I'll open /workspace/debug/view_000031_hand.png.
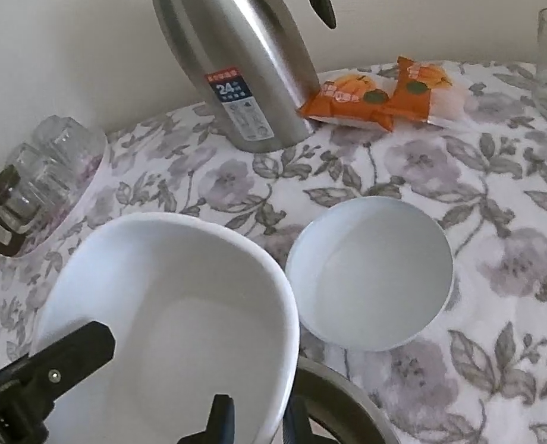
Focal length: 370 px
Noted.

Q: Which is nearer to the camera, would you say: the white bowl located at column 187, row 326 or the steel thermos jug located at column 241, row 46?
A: The white bowl
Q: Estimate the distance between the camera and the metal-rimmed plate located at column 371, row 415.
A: 19.5cm
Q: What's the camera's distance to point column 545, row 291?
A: 22.4cm
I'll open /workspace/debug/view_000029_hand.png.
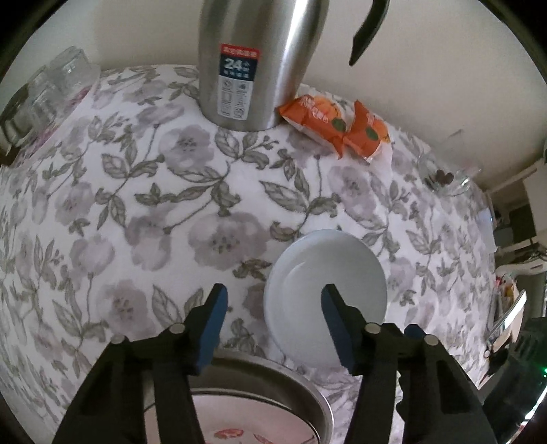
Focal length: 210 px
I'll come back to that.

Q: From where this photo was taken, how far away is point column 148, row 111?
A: 21.7cm
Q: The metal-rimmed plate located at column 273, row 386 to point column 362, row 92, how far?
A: 46.9cm
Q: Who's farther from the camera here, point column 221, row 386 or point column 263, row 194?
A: Point column 263, row 194
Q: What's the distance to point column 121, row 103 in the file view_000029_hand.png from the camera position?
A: 21.1cm
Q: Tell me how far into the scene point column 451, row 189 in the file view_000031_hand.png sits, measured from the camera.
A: 30.5cm
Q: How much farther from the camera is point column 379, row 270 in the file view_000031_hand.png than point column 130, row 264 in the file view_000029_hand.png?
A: 9.4cm
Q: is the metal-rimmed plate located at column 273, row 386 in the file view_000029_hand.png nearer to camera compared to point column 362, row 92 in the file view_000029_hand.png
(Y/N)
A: Y
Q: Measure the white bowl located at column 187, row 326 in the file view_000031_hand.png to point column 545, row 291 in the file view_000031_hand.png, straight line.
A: 26.1cm
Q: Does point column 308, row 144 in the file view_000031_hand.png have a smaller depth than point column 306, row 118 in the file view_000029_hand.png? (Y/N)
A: N
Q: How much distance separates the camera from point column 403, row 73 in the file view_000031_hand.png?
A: 36.1cm
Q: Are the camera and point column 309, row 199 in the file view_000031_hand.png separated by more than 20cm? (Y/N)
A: Y
